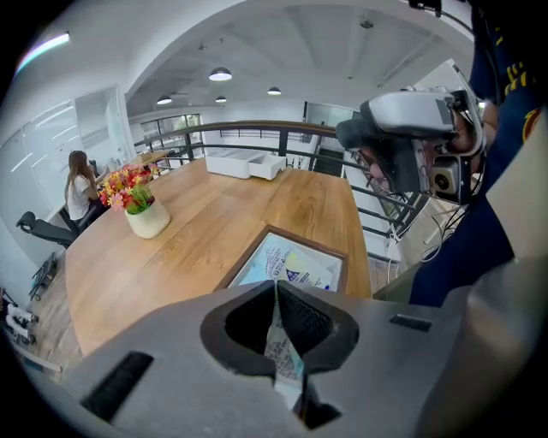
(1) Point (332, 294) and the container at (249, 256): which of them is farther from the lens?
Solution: I'd go with the container at (249, 256).
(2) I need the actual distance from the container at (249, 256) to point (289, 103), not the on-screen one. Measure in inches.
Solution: ~268.2 inches
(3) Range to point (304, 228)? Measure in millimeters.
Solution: It's 323 millimeters away.
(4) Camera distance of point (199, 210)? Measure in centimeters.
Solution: It's 36.1 centimeters away.
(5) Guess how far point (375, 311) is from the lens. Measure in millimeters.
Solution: Close to 46 millimeters.
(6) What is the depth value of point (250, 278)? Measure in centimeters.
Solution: About 14.0 centimeters.
